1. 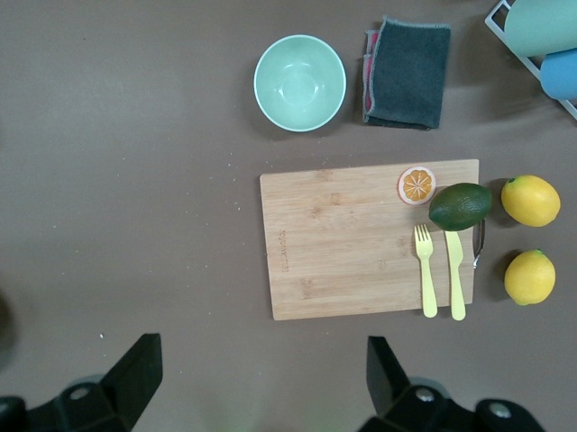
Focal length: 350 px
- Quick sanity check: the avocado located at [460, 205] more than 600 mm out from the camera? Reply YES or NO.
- NO
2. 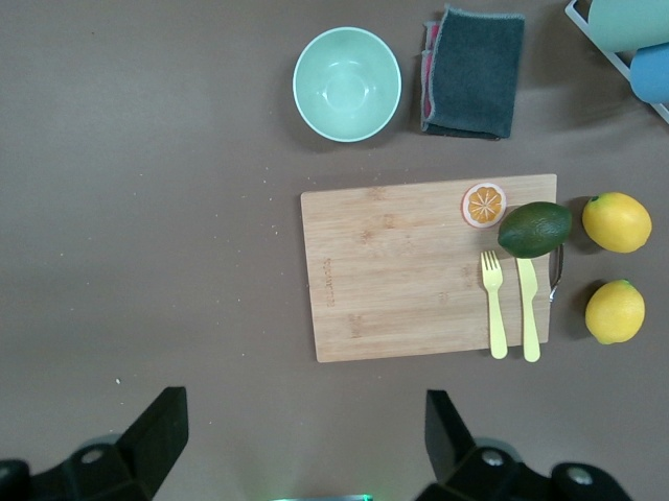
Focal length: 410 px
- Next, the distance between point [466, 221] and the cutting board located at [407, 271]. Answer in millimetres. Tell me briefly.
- They're about 101 mm apart.
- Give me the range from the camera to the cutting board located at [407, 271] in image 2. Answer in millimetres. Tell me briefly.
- Looks like 542 mm.
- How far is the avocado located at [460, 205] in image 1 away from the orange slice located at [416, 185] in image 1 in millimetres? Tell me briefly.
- About 71 mm.
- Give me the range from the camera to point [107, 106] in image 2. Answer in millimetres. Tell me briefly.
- Roughly 498 mm from the viewpoint.
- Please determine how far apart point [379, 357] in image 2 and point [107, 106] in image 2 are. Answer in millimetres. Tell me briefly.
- It comes to 484 mm.
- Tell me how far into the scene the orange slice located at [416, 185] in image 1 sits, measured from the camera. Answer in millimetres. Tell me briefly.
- Depth: 523 mm.
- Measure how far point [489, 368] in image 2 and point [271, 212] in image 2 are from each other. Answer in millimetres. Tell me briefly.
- Roughly 388 mm in a straight line.
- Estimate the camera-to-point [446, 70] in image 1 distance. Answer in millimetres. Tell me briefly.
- 505 mm from the camera.
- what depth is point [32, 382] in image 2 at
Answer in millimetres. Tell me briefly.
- Point [32, 382] in image 2 sits about 584 mm away.
